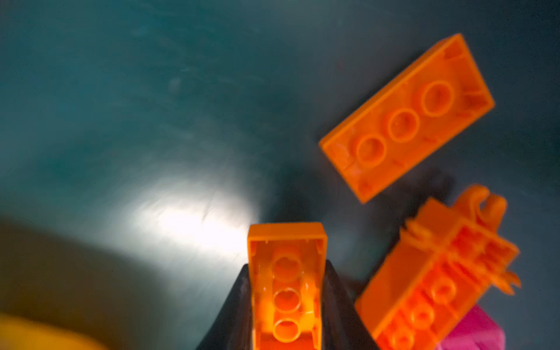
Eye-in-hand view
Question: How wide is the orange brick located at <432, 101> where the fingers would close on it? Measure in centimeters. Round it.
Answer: 3 cm

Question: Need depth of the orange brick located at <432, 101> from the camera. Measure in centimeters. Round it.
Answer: 9 cm

